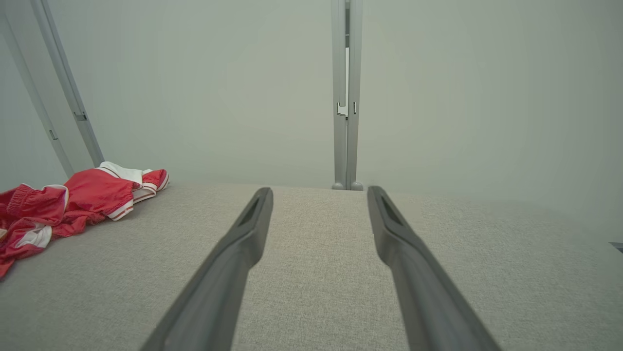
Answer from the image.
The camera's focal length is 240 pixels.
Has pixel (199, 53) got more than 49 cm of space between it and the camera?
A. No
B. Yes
B
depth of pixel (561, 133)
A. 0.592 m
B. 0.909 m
A
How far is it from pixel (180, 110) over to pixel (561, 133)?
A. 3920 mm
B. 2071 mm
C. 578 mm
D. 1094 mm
D
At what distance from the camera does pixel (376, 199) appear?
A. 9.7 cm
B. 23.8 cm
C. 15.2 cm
A
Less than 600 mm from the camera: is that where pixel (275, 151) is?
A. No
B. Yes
A
